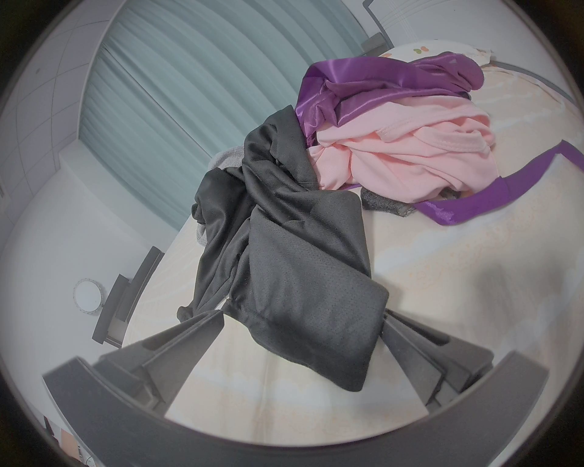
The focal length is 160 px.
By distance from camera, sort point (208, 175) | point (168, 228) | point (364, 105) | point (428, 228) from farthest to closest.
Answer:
point (168, 228)
point (208, 175)
point (364, 105)
point (428, 228)

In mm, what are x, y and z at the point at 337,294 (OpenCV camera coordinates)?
(27, 35, 85)

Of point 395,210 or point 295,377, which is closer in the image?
point 295,377

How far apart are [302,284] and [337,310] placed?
0.091 feet

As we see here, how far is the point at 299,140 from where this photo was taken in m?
0.17

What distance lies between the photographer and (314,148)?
167 millimetres

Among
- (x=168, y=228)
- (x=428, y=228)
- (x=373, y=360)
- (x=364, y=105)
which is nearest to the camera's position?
(x=373, y=360)

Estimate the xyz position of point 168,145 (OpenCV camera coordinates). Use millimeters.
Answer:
(-1309, -940, 1265)

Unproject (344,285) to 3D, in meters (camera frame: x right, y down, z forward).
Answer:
(0.030, 0.029, 0.085)

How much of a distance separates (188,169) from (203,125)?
564 millimetres

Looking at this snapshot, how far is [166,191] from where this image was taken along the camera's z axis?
5.750 ft

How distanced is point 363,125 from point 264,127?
0.491 feet

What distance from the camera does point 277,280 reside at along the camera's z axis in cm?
11.4

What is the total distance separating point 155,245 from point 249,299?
2.79 meters

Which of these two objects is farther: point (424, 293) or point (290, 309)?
point (290, 309)

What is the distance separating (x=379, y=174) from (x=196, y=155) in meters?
1.80

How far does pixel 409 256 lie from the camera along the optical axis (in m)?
0.09

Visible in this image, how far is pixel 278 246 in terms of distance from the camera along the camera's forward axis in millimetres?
124

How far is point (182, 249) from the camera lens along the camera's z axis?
0.56m

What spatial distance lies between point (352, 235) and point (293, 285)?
54 millimetres

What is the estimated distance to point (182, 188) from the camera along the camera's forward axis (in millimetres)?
1701

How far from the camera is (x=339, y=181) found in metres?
0.16
